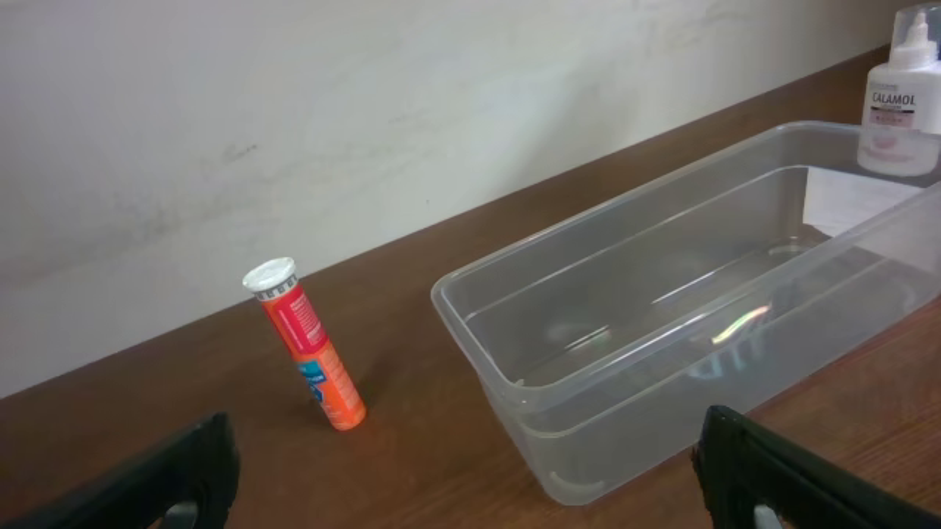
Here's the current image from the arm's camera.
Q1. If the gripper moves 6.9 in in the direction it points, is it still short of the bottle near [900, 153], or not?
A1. yes

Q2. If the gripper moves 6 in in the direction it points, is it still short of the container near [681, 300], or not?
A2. yes

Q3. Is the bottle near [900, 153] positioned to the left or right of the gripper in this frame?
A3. right

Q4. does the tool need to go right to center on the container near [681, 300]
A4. yes

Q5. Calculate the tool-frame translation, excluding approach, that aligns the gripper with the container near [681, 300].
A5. right 6.5 in, down 4.6 in

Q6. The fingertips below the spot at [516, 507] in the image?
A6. no

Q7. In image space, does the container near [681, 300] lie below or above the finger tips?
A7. above

